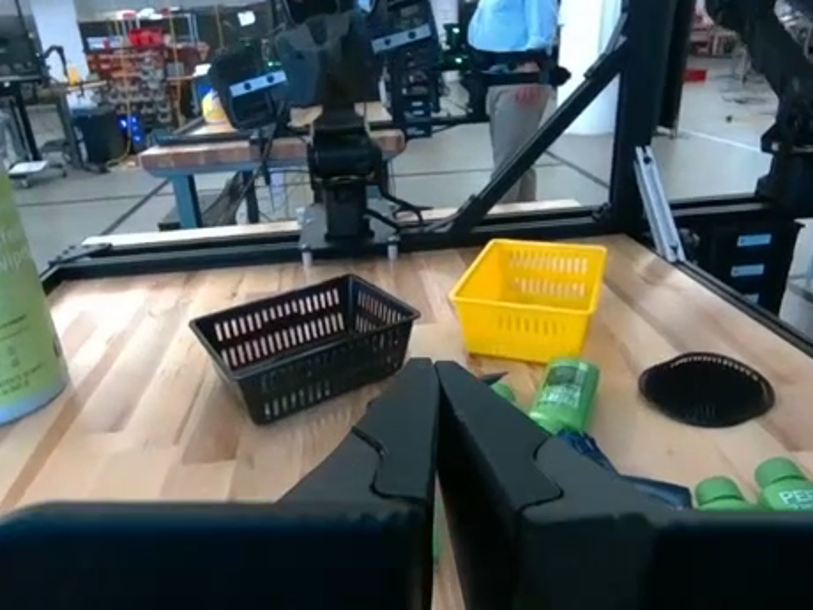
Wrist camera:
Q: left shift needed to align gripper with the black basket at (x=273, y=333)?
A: Yes
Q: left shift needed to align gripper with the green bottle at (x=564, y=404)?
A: No
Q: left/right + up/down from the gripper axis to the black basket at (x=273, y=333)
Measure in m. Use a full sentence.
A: Aligning the claw with the black basket at (x=273, y=333) in the end effector's frame takes 0.11m to the left and 0.14m down.
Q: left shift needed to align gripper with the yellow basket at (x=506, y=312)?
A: No
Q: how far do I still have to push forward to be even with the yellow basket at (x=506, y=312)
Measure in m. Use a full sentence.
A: The axial distance from the jaws to the yellow basket at (x=506, y=312) is 0.33m.
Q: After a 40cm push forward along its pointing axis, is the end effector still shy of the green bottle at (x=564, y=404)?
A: No
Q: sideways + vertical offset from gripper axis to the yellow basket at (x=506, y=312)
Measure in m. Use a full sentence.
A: To line the gripper up with the yellow basket at (x=506, y=312) in its own frame, it should move 0.08m to the right and 0.11m down.
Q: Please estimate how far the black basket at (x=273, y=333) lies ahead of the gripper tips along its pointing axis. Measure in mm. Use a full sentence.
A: The remaining forward travel before the fingers are even with the black basket at (x=273, y=333) is 359mm.
